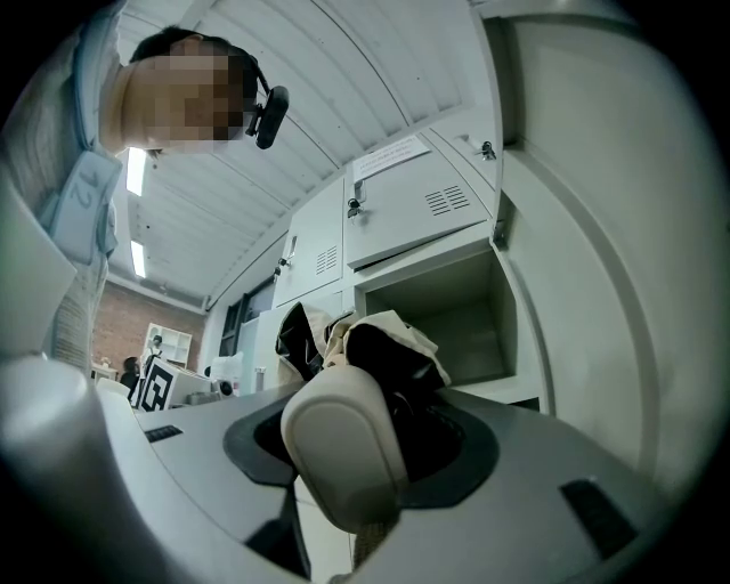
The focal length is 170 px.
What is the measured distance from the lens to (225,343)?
2880 millimetres

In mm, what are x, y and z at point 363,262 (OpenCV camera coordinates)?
(2, -62, 316)

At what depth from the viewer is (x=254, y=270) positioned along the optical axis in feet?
7.763

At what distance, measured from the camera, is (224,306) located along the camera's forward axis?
325.7 centimetres

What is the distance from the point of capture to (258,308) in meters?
2.569

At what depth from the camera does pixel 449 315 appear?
1.789 feet

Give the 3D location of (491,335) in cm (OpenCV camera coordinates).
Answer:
(40.1, 12.3, 46.0)

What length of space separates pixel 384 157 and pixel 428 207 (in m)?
0.269

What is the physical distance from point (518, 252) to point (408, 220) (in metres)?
0.183

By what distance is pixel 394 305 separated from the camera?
427mm

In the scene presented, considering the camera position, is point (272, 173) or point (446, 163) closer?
point (446, 163)

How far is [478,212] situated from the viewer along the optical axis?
8.80 inches

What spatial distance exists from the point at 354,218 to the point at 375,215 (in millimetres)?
55

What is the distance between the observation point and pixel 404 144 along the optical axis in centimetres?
39.3

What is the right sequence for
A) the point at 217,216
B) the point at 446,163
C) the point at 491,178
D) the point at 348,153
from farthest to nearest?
the point at 217,216
the point at 348,153
the point at 446,163
the point at 491,178

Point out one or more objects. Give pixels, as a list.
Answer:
- cloth (394, 341)

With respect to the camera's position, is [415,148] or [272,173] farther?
[272,173]

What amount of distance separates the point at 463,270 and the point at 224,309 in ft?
14.410
